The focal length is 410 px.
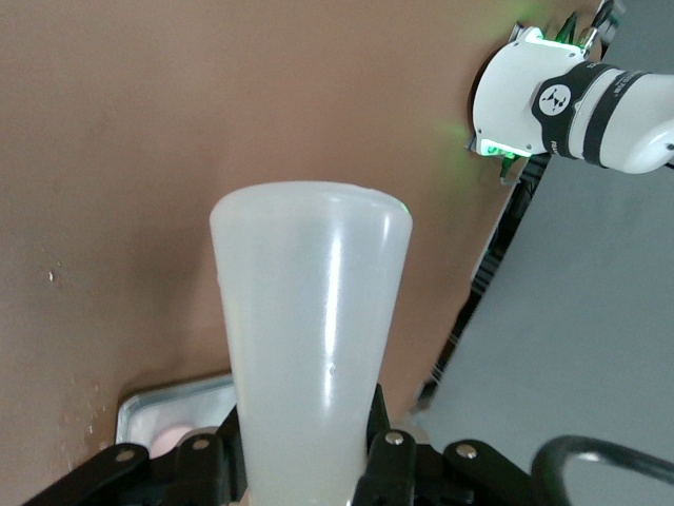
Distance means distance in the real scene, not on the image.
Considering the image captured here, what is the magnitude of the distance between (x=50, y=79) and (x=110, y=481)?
1.051ft

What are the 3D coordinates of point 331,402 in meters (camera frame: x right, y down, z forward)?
(-0.002, 0.043, 0.118)

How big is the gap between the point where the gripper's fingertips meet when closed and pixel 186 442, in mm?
59

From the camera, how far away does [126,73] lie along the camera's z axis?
329mm

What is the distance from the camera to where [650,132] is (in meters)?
0.437

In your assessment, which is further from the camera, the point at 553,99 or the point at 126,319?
the point at 553,99

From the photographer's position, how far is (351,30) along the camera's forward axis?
0.428 m

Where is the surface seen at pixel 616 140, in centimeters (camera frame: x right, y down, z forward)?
(31.7, -13.0, 46.2)

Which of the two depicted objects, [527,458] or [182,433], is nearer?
[182,433]

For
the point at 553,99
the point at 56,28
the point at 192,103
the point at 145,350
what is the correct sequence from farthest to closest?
1. the point at 553,99
2. the point at 145,350
3. the point at 192,103
4. the point at 56,28

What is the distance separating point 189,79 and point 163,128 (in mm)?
49

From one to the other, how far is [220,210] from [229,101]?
0.307 metres

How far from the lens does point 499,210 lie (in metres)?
0.794

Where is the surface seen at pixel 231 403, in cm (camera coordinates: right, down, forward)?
(-14.5, 19.8, 54.2)

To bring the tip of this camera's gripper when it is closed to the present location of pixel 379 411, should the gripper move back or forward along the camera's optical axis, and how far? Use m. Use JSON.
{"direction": "back", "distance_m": 0.029}

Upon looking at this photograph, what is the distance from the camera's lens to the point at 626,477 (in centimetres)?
115.7

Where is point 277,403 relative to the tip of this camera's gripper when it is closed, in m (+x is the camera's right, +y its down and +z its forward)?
(-0.007, -0.016, -0.045)

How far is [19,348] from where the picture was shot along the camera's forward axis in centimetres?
38.2

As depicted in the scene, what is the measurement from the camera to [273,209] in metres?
0.113

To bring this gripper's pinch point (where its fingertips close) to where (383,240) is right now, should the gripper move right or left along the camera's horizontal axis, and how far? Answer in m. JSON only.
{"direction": "right", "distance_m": 0.024}

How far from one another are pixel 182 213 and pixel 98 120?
0.372 ft

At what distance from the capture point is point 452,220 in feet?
2.341

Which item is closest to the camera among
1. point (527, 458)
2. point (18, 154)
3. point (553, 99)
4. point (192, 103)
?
point (18, 154)

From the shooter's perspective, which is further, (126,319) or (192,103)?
(126,319)

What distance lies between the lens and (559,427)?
4.215 feet

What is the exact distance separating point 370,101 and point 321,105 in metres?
0.070
